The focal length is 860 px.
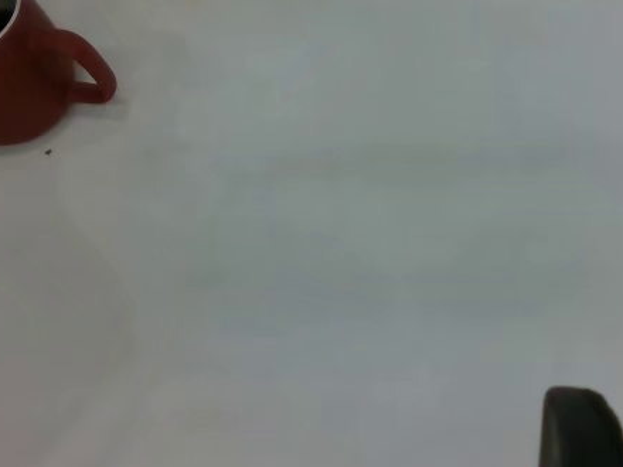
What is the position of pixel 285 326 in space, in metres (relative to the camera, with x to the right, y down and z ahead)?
(-0.016, 0.056, 0.524)

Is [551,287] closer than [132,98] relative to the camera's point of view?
Yes

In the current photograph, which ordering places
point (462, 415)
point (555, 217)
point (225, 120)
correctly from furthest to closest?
point (225, 120) > point (555, 217) > point (462, 415)

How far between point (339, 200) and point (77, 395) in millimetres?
199

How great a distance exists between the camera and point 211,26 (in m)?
0.65

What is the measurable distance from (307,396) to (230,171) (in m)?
0.17

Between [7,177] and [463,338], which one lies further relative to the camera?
[7,177]

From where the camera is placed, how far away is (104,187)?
58.3 centimetres

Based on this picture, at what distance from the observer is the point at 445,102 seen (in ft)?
1.95

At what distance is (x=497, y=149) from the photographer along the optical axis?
1.883 feet

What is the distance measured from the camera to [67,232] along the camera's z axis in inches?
22.37

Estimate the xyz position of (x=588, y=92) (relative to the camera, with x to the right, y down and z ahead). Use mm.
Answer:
(193, -98, 590)

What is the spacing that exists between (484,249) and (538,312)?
0.170 feet

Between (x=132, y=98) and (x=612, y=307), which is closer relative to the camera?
(x=612, y=307)

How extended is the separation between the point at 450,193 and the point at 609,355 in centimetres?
14.2

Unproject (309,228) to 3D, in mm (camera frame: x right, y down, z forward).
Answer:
(-1, -3, 556)

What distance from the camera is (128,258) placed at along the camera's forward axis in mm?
556

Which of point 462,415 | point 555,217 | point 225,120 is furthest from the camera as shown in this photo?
point 225,120

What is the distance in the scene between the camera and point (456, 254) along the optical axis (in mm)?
538

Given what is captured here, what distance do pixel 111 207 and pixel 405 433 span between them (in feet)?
0.80

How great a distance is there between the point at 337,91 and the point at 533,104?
0.14 m

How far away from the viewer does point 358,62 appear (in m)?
0.62

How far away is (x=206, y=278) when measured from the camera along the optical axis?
544mm
